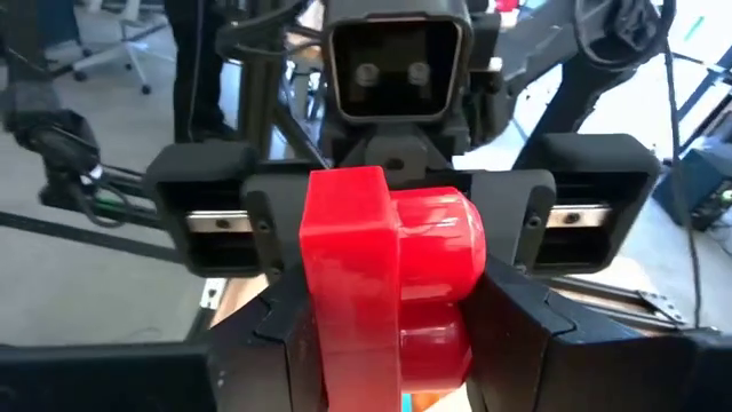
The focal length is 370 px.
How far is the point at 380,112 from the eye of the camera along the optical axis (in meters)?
0.143

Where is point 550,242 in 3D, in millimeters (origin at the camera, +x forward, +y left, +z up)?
(160, -81, -17)

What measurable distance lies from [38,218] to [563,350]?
1.936 meters

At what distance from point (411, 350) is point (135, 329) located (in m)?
1.423

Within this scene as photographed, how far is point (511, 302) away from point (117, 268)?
1.628 m

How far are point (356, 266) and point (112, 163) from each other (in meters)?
2.114

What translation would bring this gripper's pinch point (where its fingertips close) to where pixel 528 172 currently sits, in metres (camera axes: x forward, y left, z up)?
(0.017, -0.046, 0.029)

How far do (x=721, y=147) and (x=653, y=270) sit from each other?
1.490 metres

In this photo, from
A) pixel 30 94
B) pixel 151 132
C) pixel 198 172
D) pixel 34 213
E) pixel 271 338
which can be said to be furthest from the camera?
pixel 151 132

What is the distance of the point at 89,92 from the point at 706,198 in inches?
168.74

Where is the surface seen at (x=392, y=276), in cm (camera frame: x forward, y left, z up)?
(7.3, -0.6, -1.4)

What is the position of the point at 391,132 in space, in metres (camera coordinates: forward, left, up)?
(0.146, -0.011, 0.028)

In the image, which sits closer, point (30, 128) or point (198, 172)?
point (198, 172)

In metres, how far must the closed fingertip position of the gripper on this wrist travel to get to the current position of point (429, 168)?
0.053

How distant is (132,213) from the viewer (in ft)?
1.690

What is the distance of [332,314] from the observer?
76 millimetres

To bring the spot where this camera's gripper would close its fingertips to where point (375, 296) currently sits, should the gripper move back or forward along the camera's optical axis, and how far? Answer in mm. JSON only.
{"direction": "back", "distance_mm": 34}

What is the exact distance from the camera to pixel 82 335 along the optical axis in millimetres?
1158

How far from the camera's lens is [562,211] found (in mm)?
142

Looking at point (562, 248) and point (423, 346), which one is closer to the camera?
point (423, 346)

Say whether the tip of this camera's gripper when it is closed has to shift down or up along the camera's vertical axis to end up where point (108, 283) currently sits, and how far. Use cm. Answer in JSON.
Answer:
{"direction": "down", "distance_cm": 26.7}

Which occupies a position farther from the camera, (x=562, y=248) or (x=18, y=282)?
(x=18, y=282)

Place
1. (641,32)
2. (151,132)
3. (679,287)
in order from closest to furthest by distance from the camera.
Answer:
(641,32) < (151,132) < (679,287)

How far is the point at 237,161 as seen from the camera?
0.138 meters

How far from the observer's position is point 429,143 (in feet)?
0.484

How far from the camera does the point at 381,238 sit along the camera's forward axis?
70 mm

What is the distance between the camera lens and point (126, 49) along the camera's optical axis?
2.575m
